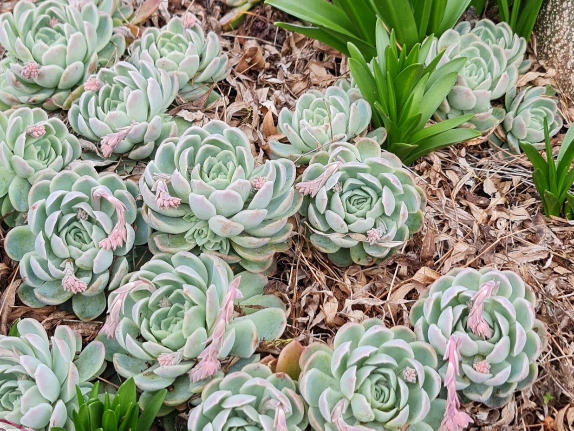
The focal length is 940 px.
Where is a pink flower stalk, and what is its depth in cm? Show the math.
Pixel: (216, 336)
Endpoints: (198, 381), (239, 279)
Size in pixels = √((239 - 198)² + (381 - 279)²) = 110 px
True size ≈ 10.1 cm
Depth = focal length · true size / size in pixels = 940 · 10.1 / 110 = 86.3 cm
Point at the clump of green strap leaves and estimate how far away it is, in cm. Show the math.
Pixel: (408, 95)
Endpoints: (376, 23), (440, 148)
Size in pixels = √((440 - 376)² + (148 - 23)²) = 140 px
True size ≈ 15.3 cm
Depth = focal length · true size / size in pixels = 940 · 15.3 / 140 = 102.7 cm
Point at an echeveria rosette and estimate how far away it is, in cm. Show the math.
Pixel: (186, 322)
Endpoints: (107, 349), (275, 295)
Size in pixels = √((275 - 107)² + (349 - 295)²) = 176 px
True size ≈ 16.9 cm
Depth = focal length · true size / size in pixels = 940 · 16.9 / 176 = 90.3 cm
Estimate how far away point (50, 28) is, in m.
1.092
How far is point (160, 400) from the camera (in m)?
0.880
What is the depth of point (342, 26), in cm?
114.8
